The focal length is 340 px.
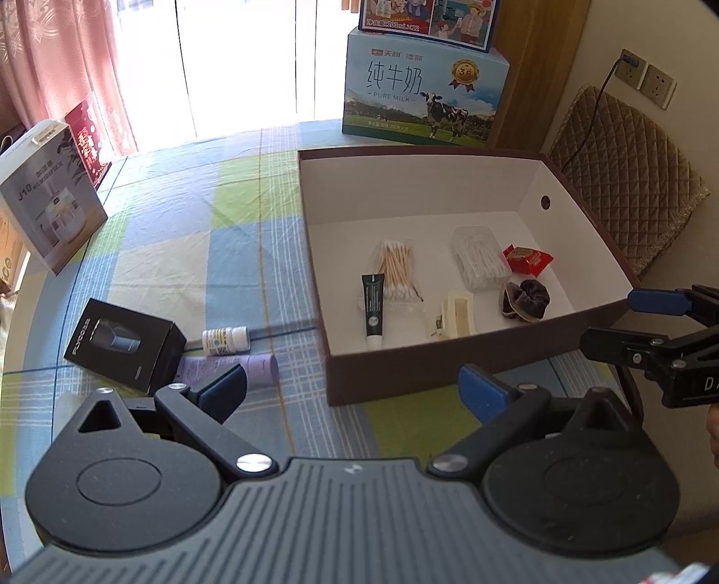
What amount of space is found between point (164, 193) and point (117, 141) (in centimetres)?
109.1

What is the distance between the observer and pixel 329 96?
1522 mm

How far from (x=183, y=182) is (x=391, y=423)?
0.474 m

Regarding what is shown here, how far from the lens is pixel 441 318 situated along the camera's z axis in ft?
1.110

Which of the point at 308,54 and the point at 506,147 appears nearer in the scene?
the point at 506,147

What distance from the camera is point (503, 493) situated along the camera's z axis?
0.048m

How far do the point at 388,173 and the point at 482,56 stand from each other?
0.966 feet

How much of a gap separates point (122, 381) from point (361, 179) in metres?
0.342

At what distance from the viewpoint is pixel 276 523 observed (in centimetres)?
4.4

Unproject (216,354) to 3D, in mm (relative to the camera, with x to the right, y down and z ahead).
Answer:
(-137, 68, 312)

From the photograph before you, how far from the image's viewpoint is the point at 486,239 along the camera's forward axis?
40.5cm

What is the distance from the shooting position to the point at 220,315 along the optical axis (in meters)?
0.350

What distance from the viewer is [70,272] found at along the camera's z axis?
360mm

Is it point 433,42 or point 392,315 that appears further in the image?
point 433,42

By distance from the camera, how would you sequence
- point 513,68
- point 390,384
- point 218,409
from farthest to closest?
point 513,68 → point 390,384 → point 218,409

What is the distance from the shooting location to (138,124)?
1.107 metres

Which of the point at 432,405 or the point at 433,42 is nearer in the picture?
the point at 432,405

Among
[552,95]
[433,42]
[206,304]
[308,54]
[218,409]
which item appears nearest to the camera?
[218,409]

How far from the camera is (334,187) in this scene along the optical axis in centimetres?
39.0

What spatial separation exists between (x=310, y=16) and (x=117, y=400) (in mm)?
1651

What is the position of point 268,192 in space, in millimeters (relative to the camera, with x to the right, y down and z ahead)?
(-128, -140, 475)

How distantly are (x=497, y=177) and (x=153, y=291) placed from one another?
475 millimetres

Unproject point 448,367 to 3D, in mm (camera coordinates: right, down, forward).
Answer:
(77, 66, 263)
